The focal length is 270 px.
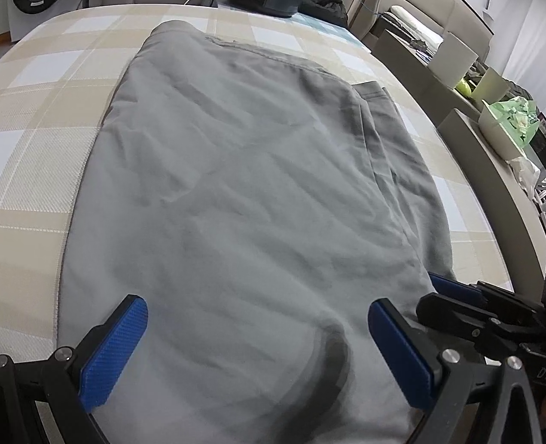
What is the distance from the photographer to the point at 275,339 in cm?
12.5

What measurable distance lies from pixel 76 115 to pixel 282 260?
210mm

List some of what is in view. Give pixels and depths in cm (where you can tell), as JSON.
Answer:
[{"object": "grey garment", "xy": [243, 209], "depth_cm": 16.0}, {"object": "green bag", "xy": [513, 115]}, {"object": "beige plaid table cover", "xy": [7, 166]}]

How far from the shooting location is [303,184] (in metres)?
0.184

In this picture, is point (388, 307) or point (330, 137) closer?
point (388, 307)

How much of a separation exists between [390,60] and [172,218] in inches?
36.34

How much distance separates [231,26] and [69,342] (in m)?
0.500

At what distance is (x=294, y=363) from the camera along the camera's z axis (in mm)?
121

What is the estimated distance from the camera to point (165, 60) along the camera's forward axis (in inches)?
7.79

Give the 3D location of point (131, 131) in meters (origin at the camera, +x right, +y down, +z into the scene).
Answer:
(-0.097, -0.063, 0.158)

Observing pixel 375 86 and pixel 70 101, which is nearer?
pixel 70 101

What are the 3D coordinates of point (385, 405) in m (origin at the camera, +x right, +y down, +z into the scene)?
(0.064, 0.101, 0.111)

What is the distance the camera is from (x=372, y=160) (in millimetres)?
227

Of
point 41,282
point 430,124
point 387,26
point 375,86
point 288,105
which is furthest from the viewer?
point 387,26

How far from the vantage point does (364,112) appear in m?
0.245

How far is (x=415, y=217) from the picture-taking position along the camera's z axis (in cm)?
21.5

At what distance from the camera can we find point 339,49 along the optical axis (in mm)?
477

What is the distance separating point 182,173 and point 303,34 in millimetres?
490
